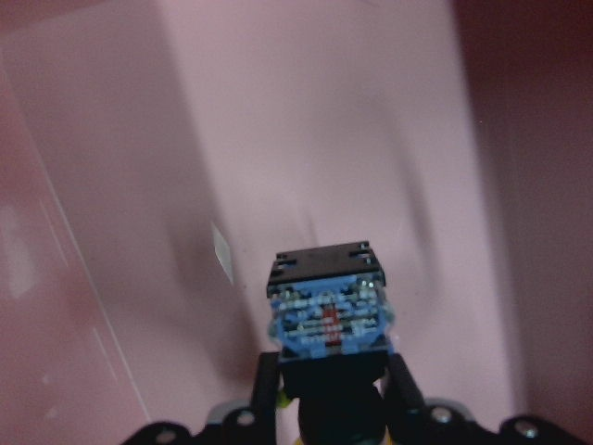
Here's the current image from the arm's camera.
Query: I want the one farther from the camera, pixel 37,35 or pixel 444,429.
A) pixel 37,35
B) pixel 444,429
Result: A) pixel 37,35
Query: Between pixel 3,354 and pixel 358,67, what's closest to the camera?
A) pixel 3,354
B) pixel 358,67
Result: B) pixel 358,67
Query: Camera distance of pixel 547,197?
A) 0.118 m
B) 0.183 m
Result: B) 0.183 m
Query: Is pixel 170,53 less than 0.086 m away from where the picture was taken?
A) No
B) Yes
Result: A) No
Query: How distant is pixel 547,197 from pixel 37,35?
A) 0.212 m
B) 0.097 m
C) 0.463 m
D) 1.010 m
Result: A) 0.212 m
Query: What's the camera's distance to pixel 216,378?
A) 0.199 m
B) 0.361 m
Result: A) 0.199 m
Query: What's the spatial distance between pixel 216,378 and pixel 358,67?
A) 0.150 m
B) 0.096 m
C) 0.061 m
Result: A) 0.150 m
